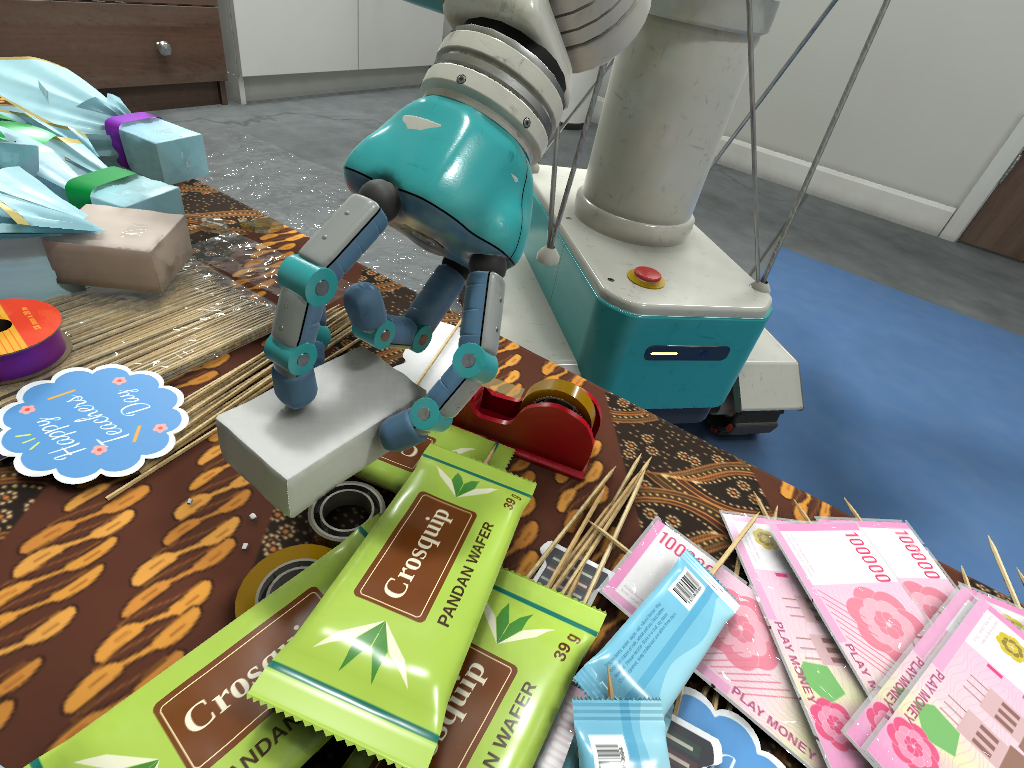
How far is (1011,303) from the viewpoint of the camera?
1501mm

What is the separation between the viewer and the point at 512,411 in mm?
369

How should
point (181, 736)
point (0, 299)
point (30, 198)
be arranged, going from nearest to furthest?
point (181, 736) → point (0, 299) → point (30, 198)

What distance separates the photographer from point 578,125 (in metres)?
2.155

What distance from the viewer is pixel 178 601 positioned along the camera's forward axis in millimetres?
246

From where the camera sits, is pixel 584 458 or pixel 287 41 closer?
pixel 584 458

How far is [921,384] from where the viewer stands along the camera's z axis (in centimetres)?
105.7

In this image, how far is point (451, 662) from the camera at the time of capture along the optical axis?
204 millimetres

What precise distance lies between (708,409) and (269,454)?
0.665 meters

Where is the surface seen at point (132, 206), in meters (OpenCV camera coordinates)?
(-0.300, -0.140, 0.429)

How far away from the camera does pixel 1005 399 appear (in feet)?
3.509

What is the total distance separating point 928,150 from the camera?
1801 millimetres

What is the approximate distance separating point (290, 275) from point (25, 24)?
159.8 cm

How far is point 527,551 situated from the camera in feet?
0.977

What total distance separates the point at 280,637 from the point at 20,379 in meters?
0.243

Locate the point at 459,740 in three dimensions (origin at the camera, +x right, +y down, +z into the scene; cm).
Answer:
(-2.0, 13.3, 20.3)

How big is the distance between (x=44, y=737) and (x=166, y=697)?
5.0 cm

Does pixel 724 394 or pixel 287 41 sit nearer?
pixel 724 394

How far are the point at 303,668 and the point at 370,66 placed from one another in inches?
88.91

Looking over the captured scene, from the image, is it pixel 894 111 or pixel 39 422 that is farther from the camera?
pixel 894 111

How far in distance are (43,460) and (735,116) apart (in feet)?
7.641

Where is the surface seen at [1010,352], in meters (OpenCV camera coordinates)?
(1.141, -0.072, 1.242)

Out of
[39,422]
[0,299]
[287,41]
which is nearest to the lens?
[39,422]
